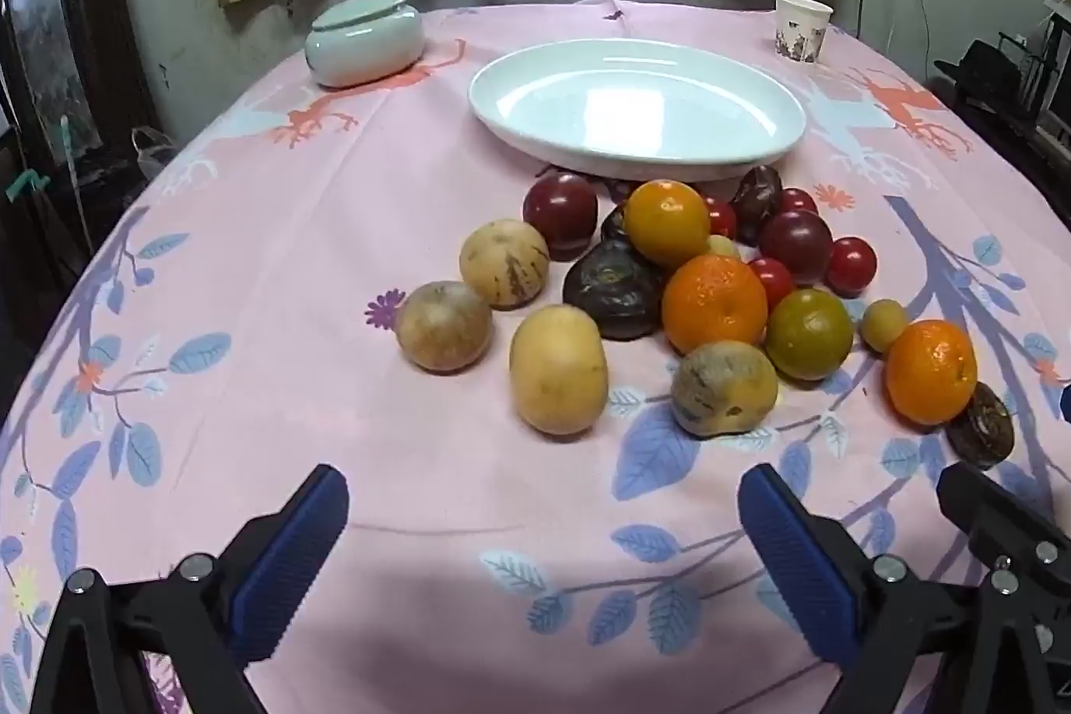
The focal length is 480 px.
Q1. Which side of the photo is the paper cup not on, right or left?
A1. Left

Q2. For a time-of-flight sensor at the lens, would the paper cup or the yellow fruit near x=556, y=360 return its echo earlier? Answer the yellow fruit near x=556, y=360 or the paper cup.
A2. The yellow fruit

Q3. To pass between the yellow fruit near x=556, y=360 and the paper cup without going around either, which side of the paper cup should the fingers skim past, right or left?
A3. Left

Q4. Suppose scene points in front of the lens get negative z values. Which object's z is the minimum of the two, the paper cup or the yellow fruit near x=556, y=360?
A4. The paper cup

